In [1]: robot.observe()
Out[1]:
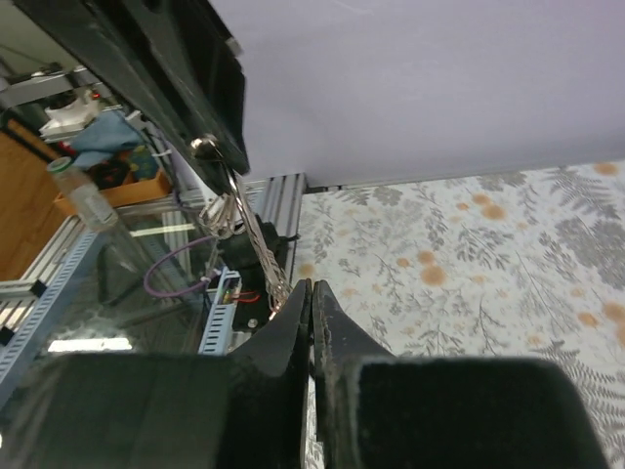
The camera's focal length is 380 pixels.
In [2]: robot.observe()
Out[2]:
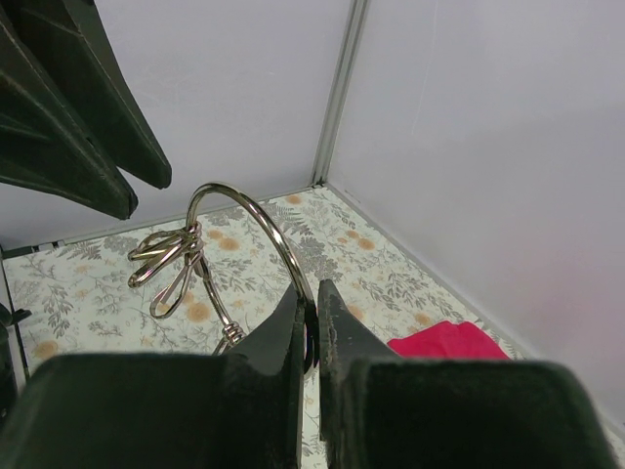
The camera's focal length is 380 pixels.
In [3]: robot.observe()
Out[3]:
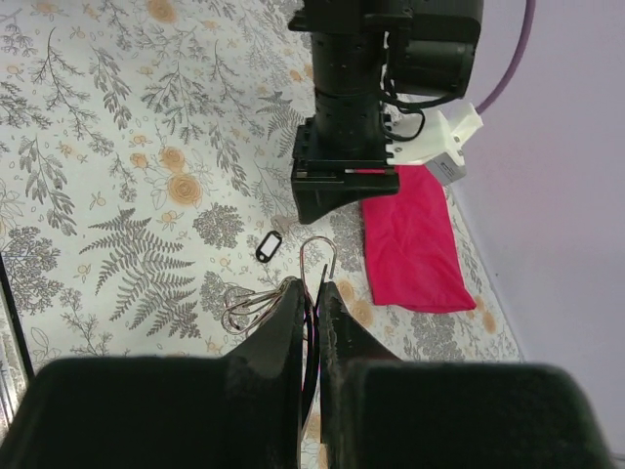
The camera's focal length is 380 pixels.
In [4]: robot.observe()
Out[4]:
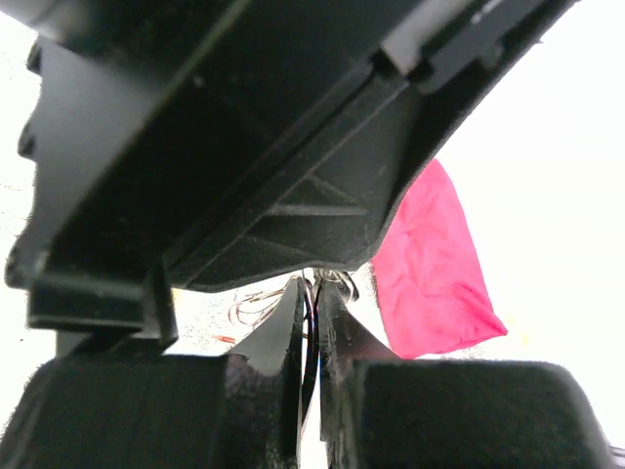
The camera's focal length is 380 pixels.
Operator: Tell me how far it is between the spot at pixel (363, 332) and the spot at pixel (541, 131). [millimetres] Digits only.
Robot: 612
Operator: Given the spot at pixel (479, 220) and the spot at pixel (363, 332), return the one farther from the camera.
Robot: spot at pixel (479, 220)
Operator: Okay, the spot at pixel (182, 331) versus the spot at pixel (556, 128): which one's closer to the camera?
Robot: spot at pixel (182, 331)
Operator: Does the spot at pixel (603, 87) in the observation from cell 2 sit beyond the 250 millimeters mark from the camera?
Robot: yes
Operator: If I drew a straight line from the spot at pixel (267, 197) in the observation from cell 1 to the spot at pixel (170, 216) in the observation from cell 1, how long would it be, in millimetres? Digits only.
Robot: 228
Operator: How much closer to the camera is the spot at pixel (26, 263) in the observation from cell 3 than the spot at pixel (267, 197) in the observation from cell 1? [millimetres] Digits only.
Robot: 483
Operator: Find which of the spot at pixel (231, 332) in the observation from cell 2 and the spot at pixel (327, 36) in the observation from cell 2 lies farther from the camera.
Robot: spot at pixel (327, 36) in the observation from cell 2
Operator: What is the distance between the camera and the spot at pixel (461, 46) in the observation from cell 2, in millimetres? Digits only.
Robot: 679
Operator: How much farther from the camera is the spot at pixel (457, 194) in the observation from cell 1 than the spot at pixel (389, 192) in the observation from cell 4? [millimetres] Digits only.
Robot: 630
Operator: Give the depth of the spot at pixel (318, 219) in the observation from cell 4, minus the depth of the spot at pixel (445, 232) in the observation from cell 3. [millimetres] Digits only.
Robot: -593
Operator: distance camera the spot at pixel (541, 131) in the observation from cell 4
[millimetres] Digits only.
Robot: 573
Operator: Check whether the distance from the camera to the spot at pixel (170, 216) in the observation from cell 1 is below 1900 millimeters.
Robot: yes
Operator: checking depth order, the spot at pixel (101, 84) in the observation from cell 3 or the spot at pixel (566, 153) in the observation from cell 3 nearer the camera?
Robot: spot at pixel (101, 84) in the observation from cell 3
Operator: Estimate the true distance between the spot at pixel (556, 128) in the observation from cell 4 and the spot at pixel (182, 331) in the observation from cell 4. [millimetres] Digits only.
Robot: 580
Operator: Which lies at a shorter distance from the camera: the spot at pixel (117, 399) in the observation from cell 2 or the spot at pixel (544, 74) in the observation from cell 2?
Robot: spot at pixel (117, 399) in the observation from cell 2
